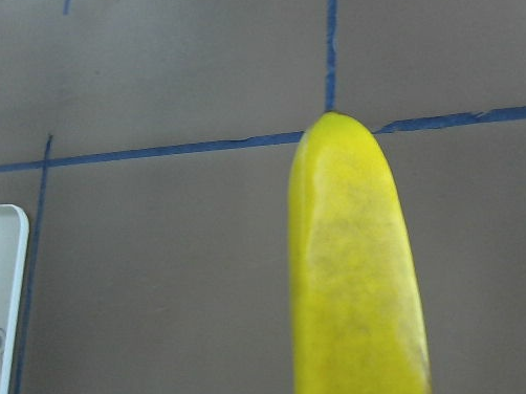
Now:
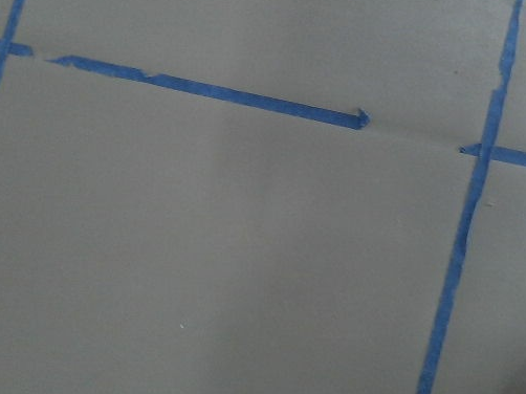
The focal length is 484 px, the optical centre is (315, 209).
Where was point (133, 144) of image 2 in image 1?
[484, 185]
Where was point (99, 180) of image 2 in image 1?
[457, 230]
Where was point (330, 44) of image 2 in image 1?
out of view
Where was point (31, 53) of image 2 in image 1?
hidden
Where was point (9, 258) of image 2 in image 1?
hidden
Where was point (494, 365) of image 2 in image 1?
out of view
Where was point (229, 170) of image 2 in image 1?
out of view
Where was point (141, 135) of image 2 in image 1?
[491, 174]
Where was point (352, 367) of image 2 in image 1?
out of view
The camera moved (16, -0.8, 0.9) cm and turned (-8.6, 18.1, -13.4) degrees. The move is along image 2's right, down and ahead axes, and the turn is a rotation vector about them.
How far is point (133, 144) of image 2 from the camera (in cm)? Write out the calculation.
Same point in image 1: (484, 185)
Lens distortion: small
Without the rotation = (484, 185) rotated by (8.6, -18.1, 13.4) degrees = (336, 136)
Parallax in x = 336 - 133 = 203 px
Pixels from centre = 336 - 315 = 21 px
Depth = (focal length · move right - pixels from centre · move ahead) / parallax = (484 · 16 - 21 · 0.9) / 203 = (7744 - 18.9) / 203 = 7725.1 / 203 = 38.1 cm
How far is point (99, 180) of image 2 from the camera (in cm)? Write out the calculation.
Same point in image 1: (457, 230)
Lens distortion: small
Without the rotation = (457, 230) rotated by (8.6, -18.1, 13.4) degrees = (301, 171)
Parallax in x = 301 - 99 = 202 px
Pixels from centre = 301 - 315 = -14 px
Depth = (focal length · move right - pixels from centre · move ahead) / parallax = (484 · 16 - (-14) · 0.9) / 202 = (7744 - (-12.6)) / 202 = 7756.6 / 202 = 38.4 cm
